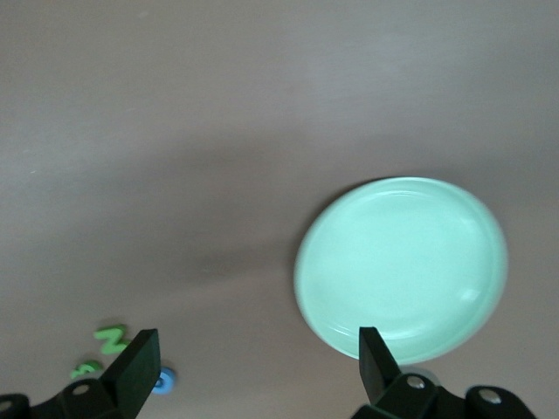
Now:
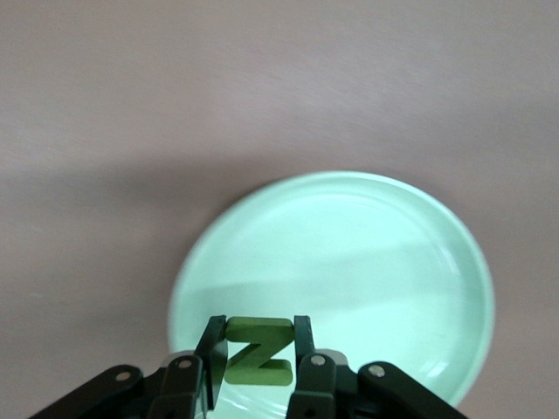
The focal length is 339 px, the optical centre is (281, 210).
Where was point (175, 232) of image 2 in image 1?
[290, 223]
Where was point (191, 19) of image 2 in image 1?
[293, 90]
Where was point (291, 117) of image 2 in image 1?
[359, 143]
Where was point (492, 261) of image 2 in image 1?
[502, 223]
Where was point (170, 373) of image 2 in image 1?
on the gripper
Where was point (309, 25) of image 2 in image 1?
[368, 84]
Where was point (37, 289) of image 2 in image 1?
[206, 266]
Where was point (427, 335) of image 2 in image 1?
[459, 276]
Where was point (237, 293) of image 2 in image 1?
[332, 258]
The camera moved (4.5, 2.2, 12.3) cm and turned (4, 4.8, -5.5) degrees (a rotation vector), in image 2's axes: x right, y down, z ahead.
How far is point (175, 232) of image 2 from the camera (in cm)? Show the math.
Same point in image 1: (290, 223)
Lens distortion: small
With the camera's turn undone = (290, 223) rotated by (-4, -4.8, 5.5) degrees = (259, 246)
Shift in x = 259 - 175 = 84 px
Pixels from centre = 259 - 281 = -22 px
Depth = (focal length * move right - pixels from centre * move ahead) / shift = (339 * 4.5 - (-22) * 12.3) / 84 = (1525.5 - (-270.6)) / 84 = 1796.1 / 84 = 21.4 cm
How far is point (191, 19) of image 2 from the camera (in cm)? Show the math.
Same point in image 1: (293, 90)
Lens distortion: small
With the camera's turn undone = (293, 90) rotated by (-4, -4.8, 5.5) degrees = (275, 116)
Shift in y = 116 - 19 = 97 px
Pixels from centre = 116 - 210 = -94 px
Depth = (focal length * move down - pixels from centre * move ahead) / shift = (339 * 2.2 - (-94) * 12.3) / 97 = (745.8 - (-1156.2)) / 97 = 1902 / 97 = 19.6 cm
